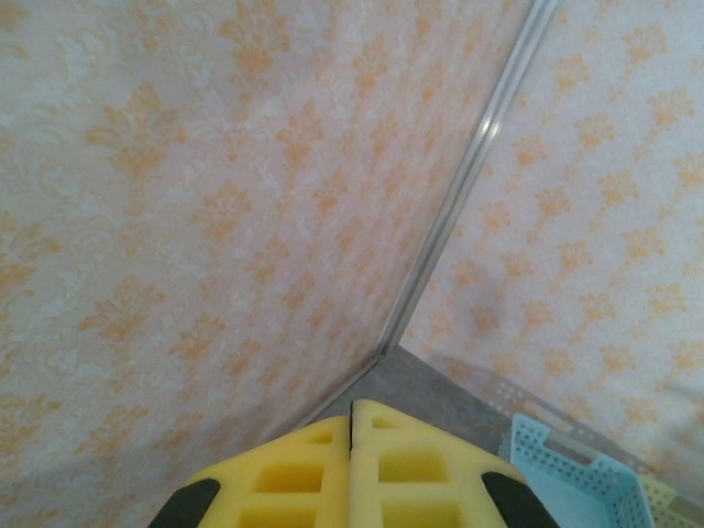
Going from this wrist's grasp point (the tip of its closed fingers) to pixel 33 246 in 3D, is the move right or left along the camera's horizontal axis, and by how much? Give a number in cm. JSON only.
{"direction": "left", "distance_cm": 16.0}

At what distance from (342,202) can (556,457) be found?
1.941 feet

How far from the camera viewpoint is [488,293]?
2.638ft

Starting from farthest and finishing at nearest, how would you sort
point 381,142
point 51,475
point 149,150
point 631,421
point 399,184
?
point 631,421 > point 399,184 > point 381,142 > point 51,475 > point 149,150

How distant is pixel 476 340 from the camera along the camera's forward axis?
840 mm

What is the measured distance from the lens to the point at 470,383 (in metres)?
0.872

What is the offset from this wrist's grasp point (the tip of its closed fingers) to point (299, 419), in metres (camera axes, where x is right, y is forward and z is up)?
(-0.081, 0.639, -0.228)

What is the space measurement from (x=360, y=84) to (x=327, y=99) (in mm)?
45

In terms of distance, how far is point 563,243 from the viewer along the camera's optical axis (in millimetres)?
713

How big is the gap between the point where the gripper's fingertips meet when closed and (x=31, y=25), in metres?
0.200

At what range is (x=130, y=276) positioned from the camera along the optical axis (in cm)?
27.8

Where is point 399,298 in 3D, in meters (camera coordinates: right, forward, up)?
(0.106, 0.865, -0.067)

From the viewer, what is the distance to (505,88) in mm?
674

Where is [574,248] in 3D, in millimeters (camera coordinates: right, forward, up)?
(374, 705, 28)

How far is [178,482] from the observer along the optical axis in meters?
0.487

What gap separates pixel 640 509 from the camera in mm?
641

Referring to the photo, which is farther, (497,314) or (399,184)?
(497,314)

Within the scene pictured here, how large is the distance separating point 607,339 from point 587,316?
4.8cm

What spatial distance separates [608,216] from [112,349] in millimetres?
693

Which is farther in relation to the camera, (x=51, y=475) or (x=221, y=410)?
(x=221, y=410)

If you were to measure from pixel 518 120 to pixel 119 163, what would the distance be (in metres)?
0.645

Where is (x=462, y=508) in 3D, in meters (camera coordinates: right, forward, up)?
(0.015, 0.057, -0.033)

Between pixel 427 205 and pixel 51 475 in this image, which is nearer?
pixel 51 475

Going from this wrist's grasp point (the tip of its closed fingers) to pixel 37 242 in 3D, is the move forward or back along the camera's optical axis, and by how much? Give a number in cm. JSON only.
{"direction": "forward", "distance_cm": 12.4}

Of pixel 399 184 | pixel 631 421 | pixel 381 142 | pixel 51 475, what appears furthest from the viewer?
pixel 631 421

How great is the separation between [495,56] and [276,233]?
0.441 metres

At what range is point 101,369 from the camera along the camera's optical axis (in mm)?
298
